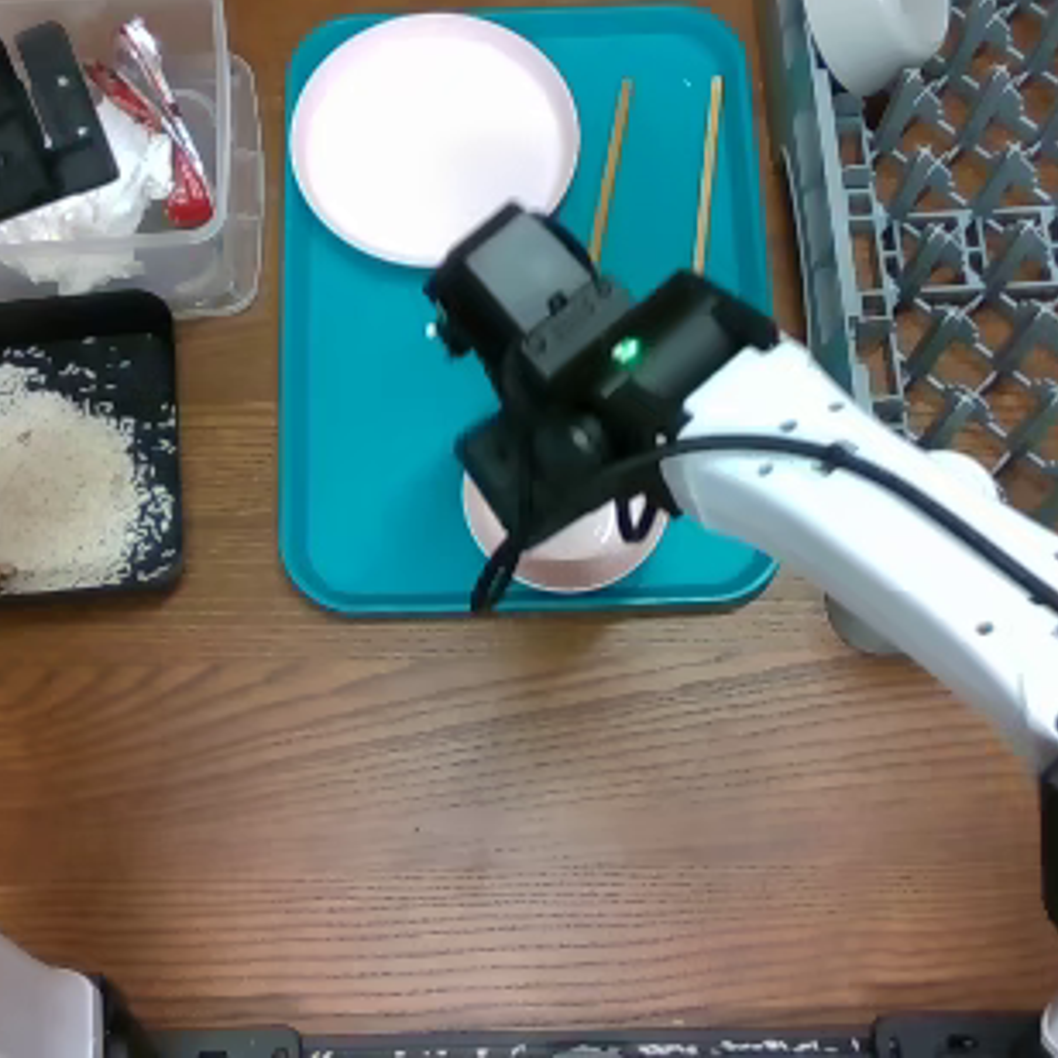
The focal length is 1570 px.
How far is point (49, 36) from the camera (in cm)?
63.2
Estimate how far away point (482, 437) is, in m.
0.747
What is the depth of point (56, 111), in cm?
62.8
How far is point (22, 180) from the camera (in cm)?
61.0
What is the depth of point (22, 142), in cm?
60.9
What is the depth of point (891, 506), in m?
0.503
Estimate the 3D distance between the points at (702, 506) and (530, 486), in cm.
19.0
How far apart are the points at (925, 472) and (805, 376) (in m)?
0.058
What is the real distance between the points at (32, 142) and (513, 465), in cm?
26.6
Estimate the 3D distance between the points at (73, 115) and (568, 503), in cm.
28.6
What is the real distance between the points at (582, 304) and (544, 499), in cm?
14.1
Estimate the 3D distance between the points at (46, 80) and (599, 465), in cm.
27.1
